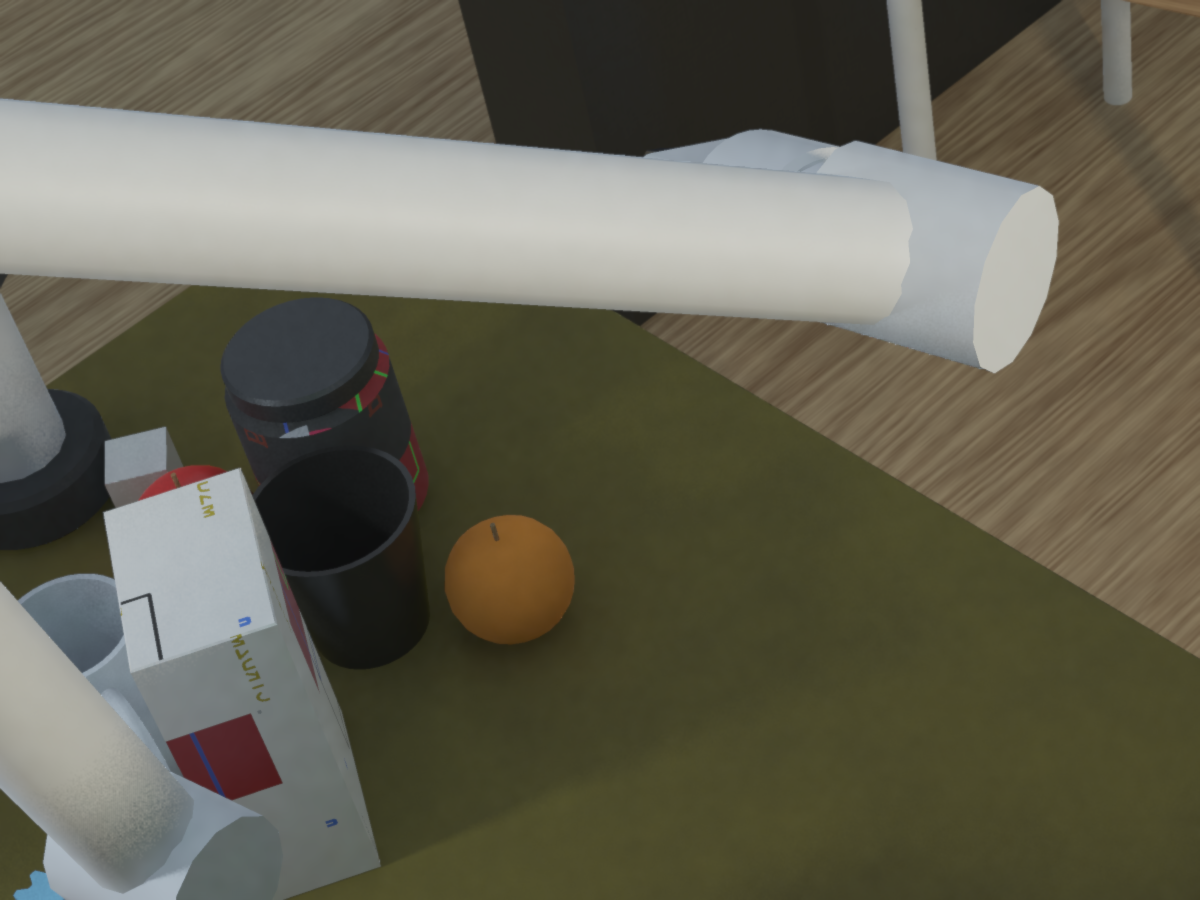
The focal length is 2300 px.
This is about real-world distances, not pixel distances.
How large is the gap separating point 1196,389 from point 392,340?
3.300ft

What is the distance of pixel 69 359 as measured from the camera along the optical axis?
2356 millimetres

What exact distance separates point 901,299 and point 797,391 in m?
1.46

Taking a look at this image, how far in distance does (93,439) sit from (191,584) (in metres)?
0.30

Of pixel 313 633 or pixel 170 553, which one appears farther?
pixel 313 633

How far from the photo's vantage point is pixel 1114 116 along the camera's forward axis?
91.73 inches

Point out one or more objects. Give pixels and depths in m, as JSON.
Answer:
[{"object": "cup", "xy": [339, 529], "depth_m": 1.123}, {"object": "box", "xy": [238, 674], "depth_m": 0.917}]

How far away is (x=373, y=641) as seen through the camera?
1.09 meters

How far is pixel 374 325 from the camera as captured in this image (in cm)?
128.4

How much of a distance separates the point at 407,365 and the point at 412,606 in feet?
0.67

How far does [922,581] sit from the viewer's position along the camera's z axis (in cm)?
108.2

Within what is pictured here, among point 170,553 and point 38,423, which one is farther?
point 38,423

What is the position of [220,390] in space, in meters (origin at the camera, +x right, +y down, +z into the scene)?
(-0.210, -0.033, 1.269)

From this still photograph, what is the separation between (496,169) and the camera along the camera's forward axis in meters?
0.61

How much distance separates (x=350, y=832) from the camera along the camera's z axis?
100.1 cm

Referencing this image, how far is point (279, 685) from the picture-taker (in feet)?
3.04

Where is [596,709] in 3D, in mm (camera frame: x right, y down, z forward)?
(-2, 120, 1063)
